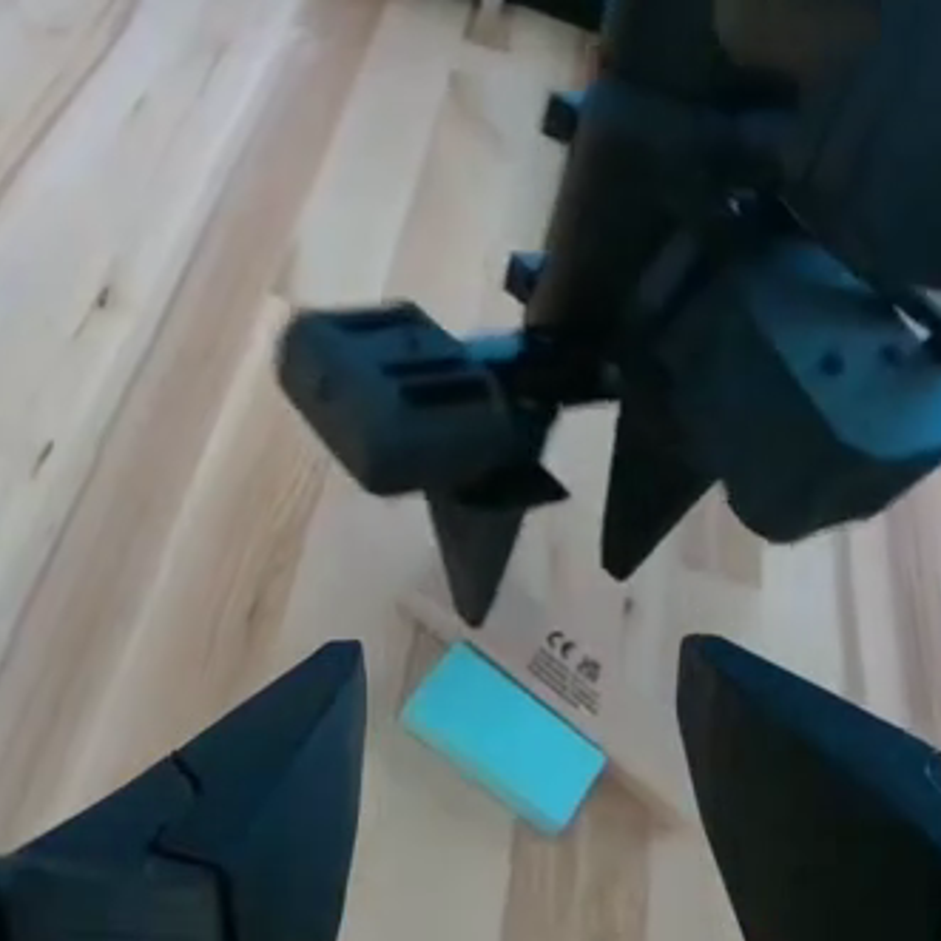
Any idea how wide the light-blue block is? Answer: 3.3 cm or so.
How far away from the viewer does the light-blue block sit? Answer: Maybe 29.4 cm.
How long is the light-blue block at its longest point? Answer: Somewhere around 6.2 cm.
